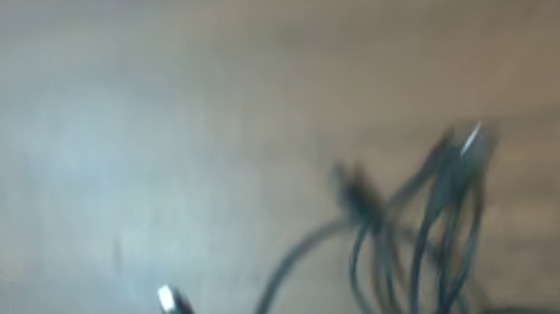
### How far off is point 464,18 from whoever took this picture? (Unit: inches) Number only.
13.6

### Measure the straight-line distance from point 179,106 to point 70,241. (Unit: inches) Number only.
4.2

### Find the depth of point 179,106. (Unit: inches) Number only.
15.8

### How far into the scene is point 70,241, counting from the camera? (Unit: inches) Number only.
16.4

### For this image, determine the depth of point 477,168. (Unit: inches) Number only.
13.2

